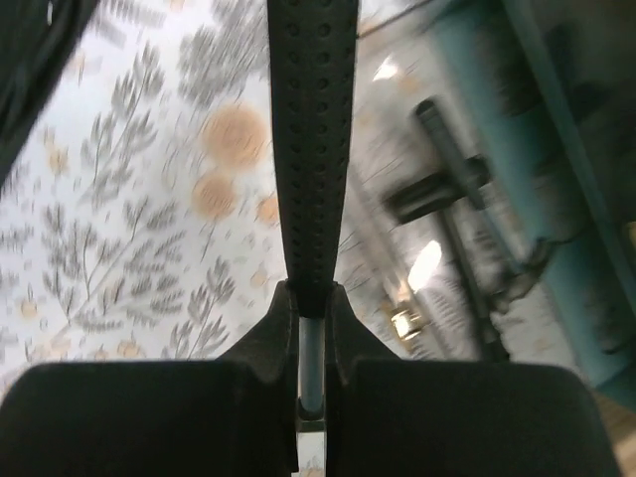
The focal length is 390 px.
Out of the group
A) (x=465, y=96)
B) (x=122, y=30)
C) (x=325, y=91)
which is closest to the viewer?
(x=325, y=91)

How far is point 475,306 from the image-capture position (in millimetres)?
298

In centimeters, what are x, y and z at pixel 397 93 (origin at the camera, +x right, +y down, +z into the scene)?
(5.5, -10.5, 27.4)

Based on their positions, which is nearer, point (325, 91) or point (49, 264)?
point (325, 91)

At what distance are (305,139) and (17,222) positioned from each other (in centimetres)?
24.2

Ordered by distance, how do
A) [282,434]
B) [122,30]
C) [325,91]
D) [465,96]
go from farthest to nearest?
[465,96] > [122,30] > [325,91] > [282,434]

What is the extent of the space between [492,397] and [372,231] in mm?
252

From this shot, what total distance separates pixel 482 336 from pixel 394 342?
0.072 m

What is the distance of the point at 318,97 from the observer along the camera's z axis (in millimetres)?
83

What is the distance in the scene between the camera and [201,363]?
0.035 m

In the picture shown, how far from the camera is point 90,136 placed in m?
0.245

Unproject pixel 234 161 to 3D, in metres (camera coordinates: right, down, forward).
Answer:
(-0.056, -0.054, 0.261)

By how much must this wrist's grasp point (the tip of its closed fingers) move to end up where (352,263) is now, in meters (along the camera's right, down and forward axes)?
(0.026, -0.004, 0.134)

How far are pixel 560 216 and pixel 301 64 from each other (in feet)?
0.984

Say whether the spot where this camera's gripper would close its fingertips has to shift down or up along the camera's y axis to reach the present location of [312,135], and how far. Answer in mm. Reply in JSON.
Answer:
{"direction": "up", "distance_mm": 44}

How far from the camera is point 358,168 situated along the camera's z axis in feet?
0.905

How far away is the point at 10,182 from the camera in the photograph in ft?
0.787

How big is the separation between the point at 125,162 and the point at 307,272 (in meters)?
0.186

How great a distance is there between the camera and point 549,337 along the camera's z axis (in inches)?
12.52

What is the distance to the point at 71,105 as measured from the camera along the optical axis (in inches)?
9.48

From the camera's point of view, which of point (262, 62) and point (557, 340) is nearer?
point (262, 62)

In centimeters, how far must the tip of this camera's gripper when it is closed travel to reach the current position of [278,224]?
12.8

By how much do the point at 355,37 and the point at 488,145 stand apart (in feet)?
0.805

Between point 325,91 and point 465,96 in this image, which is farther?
point 465,96

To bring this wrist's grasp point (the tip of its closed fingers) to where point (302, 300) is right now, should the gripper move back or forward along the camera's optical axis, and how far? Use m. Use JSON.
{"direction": "back", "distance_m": 0.025}

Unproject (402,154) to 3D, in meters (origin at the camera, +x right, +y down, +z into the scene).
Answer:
(0.061, -0.063, 0.280)

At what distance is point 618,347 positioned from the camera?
0.328 meters
